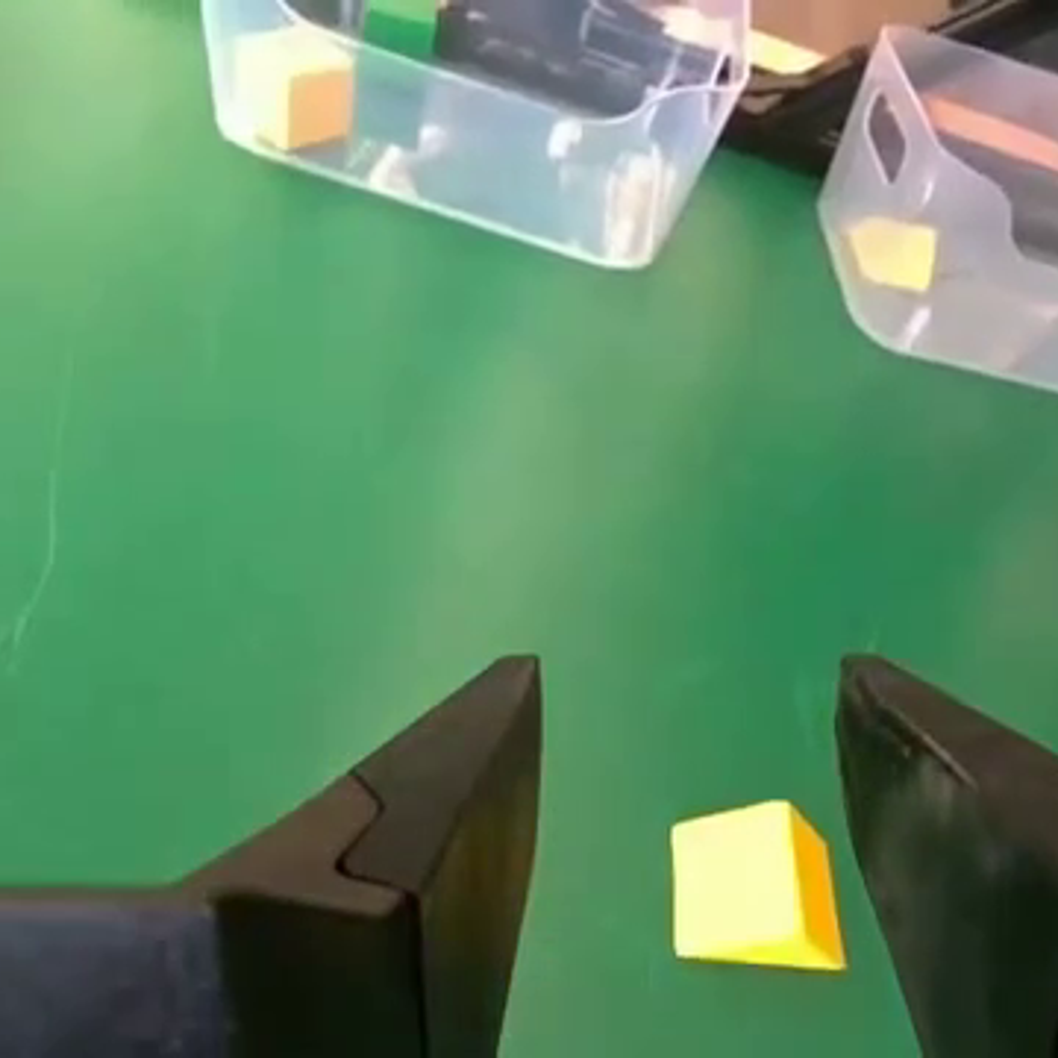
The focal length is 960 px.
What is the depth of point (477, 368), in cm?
31.4
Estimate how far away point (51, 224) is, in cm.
30.0
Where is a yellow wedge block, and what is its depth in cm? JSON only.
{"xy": [753, 880], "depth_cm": 20.9}
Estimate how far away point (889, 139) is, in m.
0.387
